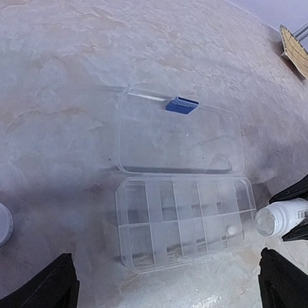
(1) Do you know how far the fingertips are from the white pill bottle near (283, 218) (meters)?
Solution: 0.125
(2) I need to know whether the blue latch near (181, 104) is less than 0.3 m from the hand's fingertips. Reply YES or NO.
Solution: YES
